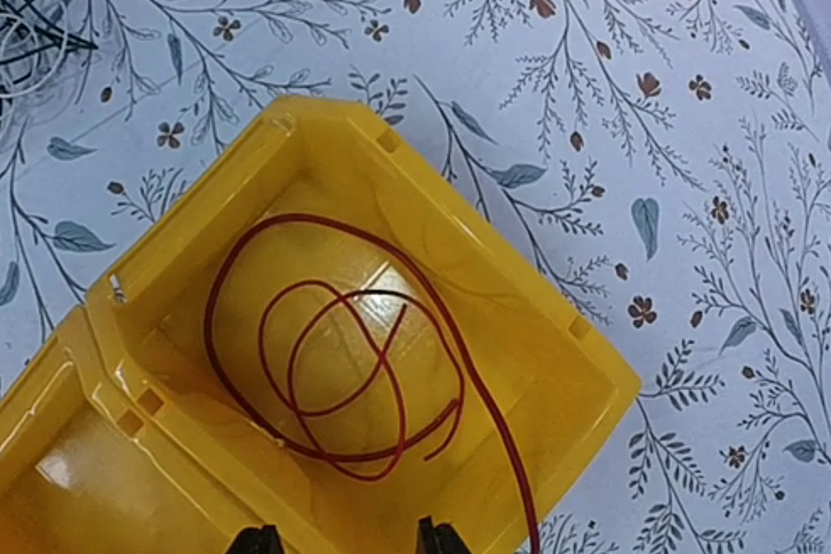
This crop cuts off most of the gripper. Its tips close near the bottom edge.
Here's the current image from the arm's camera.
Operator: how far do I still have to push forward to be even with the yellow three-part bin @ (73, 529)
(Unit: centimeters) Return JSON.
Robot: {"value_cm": 9}
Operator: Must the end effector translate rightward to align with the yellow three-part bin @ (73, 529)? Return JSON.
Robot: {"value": false}
